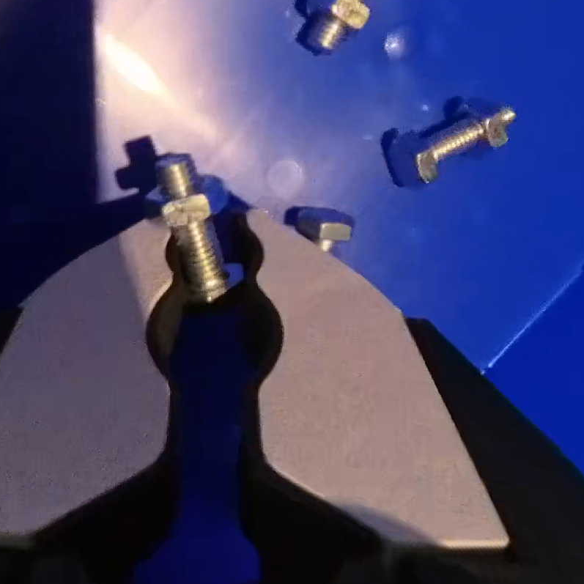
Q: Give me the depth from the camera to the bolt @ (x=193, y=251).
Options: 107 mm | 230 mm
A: 107 mm
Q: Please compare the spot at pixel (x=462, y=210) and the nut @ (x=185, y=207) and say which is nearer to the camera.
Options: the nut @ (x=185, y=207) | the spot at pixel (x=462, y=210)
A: the nut @ (x=185, y=207)
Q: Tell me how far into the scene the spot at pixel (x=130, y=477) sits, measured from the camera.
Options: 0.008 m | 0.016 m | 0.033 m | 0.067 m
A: 0.067 m
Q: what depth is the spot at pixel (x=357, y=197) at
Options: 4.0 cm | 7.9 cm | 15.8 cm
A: 15.8 cm
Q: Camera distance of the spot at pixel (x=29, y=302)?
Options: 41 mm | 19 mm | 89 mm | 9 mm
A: 89 mm
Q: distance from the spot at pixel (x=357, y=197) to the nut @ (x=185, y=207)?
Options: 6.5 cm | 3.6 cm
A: 6.5 cm
